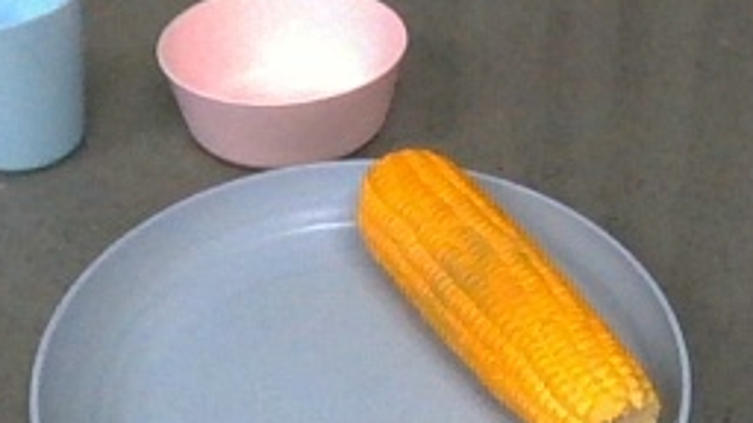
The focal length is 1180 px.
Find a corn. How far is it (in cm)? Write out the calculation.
Location: (501, 304)
Endpoints: (457, 355), (555, 266)
Span in pixels = sqrt((555 - 457)^2 + (355 - 266)^2) = 132 px
Actual span: about 4.7 cm
Depth = focal length * actual span / span in pixels = 1180 * 4.7 / 132 = 42.0 cm
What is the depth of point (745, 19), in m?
0.70
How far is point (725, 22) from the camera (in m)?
0.70
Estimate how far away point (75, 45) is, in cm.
55.0
